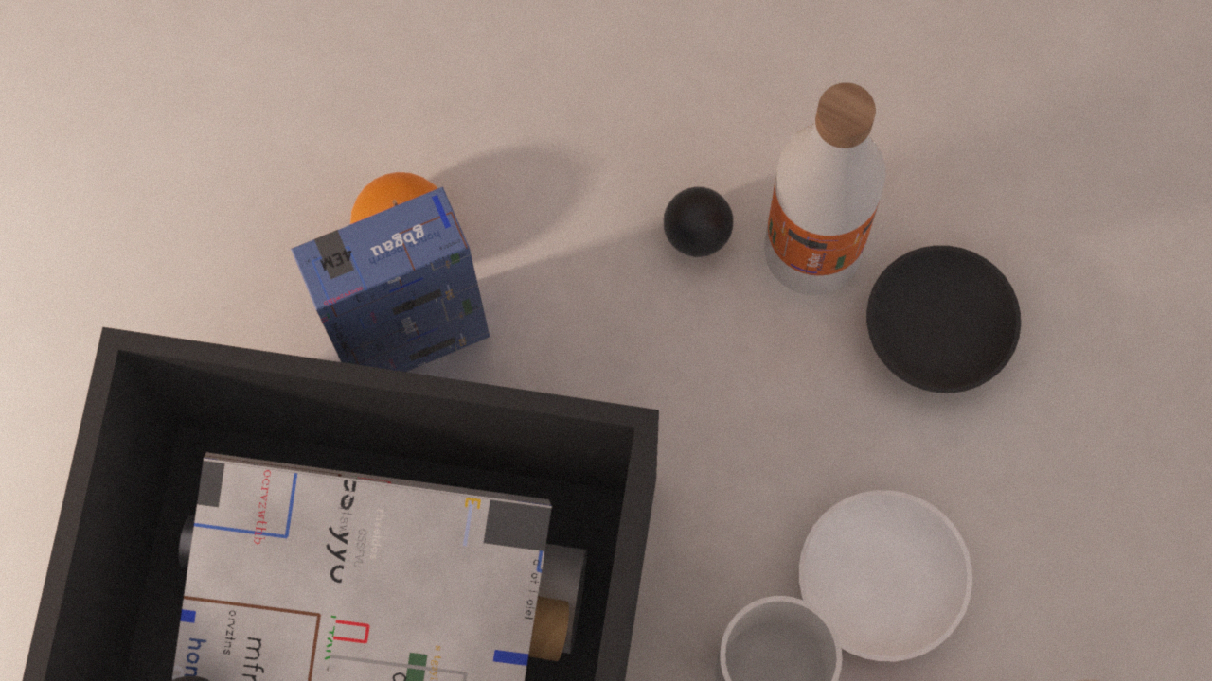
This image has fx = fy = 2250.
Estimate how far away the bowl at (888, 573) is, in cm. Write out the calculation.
Real size ≈ 10.0 cm
Edge pixels: (833, 505), (942, 641)
Size in pixels = √((942 − 833)² + (641 − 505)²) = 174 px
Depth = focal length × real size / size in pixels = 2250 × 10.0 / 174 = 129.3 cm
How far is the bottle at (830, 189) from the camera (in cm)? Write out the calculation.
Real size ≈ 5.8 cm
Edge pixels: (777, 176), (879, 201)
Size in pixels = √((879 − 777)² + (201 − 176)²) = 105 px
Depth = focal length × real size / size in pixels = 2250 × 5.8 / 105 = 124.3 cm
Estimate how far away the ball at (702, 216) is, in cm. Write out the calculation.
Real size ≈ 4.2 cm
Edge pixels: (673, 246), (723, 196)
Size in pixels = √((723 − 673)² + (246 − 196)²) = 71 px
Depth = focal length × real size / size in pixels = 2250 × 4.2 / 71 = 133.1 cm
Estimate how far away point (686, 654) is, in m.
1.32
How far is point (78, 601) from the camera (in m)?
1.19
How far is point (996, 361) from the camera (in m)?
1.35
